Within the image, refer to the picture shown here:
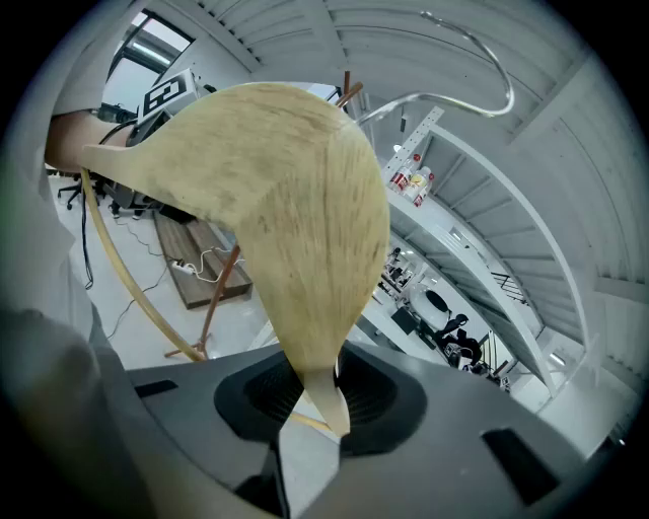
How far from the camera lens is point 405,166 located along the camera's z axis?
21.47 inches

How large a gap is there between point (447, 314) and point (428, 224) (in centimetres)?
62.2

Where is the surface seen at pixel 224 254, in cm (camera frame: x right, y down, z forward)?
(-120.6, -7.8, 166.7)

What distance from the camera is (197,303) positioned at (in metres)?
1.051

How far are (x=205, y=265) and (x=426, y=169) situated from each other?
1.921 meters

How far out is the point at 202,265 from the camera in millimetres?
1334

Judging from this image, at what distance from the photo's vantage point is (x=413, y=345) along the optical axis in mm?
579

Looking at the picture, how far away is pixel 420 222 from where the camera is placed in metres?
0.535

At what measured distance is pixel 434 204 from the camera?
0.993 meters

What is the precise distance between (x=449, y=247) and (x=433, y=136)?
1.760ft

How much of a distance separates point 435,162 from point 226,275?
1.246m

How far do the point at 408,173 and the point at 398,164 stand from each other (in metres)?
0.057

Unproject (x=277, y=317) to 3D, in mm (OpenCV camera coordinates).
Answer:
(-23, 27, 69)

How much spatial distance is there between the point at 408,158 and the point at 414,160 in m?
0.031

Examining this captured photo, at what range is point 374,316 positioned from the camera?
1.931 ft

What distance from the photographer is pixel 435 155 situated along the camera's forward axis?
2.051ft

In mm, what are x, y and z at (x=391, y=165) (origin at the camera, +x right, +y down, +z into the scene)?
(279, -398, 549)

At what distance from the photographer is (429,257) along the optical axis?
38.52 inches
